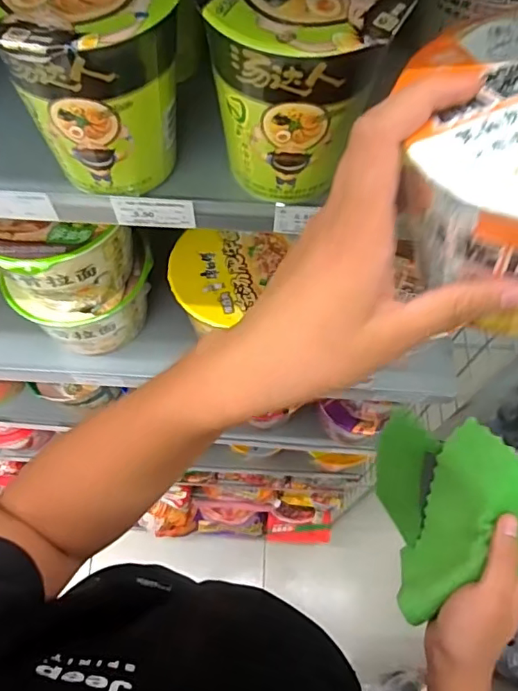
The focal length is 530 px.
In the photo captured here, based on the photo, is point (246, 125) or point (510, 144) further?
point (246, 125)

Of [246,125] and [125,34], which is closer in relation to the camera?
[125,34]

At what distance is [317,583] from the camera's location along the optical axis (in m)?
1.585

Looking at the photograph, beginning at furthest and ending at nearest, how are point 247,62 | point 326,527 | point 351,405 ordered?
1. point 326,527
2. point 351,405
3. point 247,62

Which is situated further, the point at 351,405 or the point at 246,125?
the point at 351,405

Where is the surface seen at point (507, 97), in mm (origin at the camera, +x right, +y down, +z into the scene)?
(102, -102, 220)

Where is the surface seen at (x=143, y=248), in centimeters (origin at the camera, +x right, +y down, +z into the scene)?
(-11.5, -9.6, 52.2)

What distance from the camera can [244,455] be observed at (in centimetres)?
98.1

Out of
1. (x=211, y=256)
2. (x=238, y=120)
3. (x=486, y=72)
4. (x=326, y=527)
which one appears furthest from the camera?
(x=326, y=527)

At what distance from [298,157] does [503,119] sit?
4.78 inches

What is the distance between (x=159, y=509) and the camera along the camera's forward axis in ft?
4.597

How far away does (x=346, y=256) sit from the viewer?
8.91 inches

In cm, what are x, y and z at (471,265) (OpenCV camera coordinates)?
(9.4, -3.5, 23.6)

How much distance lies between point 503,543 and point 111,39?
40.4cm

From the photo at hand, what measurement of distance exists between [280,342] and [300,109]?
4.90 inches

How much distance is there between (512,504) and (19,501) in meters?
0.348

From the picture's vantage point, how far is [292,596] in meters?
1.579

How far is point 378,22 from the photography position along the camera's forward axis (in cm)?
24.6

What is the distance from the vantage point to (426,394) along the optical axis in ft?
1.800

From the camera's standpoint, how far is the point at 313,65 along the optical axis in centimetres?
25.0

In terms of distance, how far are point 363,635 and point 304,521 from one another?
40.2 cm

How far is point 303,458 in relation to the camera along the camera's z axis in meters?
0.996

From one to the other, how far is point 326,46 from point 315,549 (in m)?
1.574
